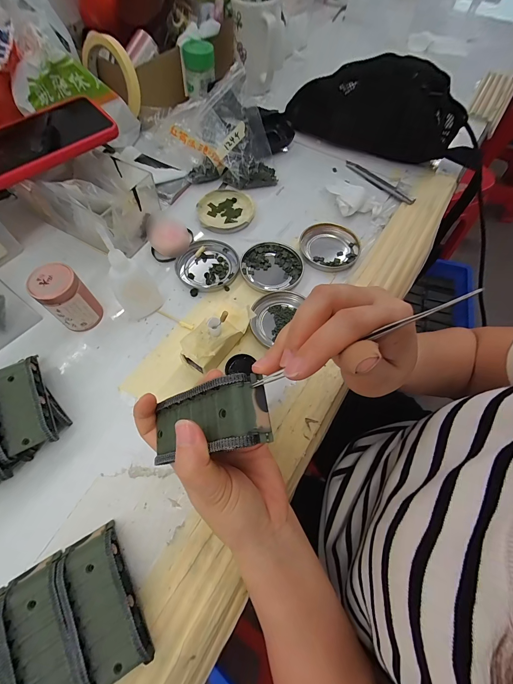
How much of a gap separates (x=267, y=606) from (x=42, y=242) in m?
0.488

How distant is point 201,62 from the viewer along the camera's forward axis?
0.484 m

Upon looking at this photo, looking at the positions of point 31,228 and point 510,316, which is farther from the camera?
point 510,316

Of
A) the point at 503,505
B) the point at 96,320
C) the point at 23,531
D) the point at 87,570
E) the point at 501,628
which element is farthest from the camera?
the point at 96,320

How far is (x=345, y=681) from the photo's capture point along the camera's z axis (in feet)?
0.667

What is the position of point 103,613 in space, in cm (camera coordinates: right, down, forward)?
(-11.4, 20.2, 19.4)

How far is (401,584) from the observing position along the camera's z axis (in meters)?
0.171

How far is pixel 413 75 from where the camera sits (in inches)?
16.30

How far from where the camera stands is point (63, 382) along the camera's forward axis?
0.291 m

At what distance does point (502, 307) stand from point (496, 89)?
5.371 ft

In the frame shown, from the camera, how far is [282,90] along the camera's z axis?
64.8 cm

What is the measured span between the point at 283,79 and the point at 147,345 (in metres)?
0.662

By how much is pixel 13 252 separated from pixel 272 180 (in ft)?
1.219

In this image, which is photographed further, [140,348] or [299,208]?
[299,208]

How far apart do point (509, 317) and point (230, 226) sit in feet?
6.990

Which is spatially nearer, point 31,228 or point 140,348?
point 140,348

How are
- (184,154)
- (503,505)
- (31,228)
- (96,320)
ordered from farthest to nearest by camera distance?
(184,154)
(31,228)
(96,320)
(503,505)

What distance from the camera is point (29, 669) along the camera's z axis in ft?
0.593

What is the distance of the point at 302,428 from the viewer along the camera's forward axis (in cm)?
27.9

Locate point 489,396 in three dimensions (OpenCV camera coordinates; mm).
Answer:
(187, 45, 230)

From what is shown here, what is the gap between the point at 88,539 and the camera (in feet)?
0.731

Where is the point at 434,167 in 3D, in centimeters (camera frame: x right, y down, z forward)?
(28.2, -27.4, 47.5)

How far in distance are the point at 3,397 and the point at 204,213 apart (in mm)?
327
